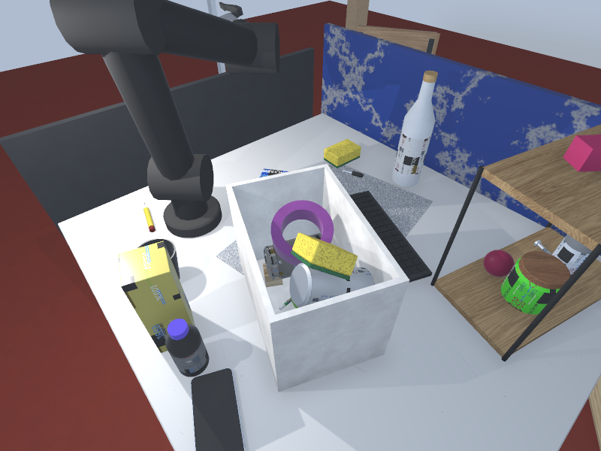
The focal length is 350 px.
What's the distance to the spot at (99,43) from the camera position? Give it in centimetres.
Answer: 50.8
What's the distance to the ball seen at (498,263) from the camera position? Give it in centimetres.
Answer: 71.4
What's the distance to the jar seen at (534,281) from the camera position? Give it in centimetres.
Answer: 63.1
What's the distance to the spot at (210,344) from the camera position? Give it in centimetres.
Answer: 65.6
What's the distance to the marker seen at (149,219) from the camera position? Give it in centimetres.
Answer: 88.4
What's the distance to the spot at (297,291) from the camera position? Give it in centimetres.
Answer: 52.5
